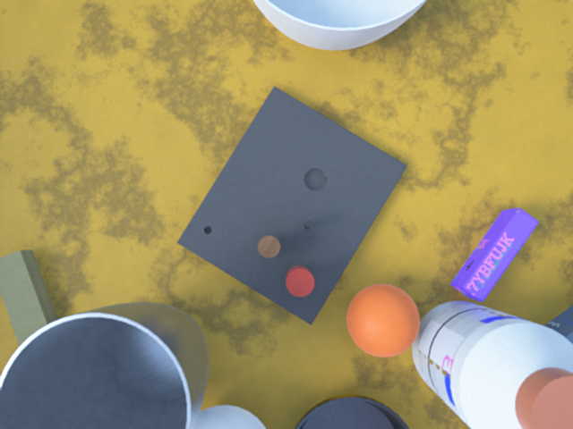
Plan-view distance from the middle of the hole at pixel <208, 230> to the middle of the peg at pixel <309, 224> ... 2.3 inches
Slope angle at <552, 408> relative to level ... 0°
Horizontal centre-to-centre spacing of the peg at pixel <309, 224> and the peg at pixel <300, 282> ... 1.2 inches
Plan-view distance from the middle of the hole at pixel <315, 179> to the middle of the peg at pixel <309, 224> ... 1.1 inches
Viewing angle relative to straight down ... 3°
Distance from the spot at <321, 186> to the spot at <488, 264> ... 4.1 inches
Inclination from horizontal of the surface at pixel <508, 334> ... 56°
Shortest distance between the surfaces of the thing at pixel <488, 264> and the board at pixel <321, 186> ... 2.3 inches
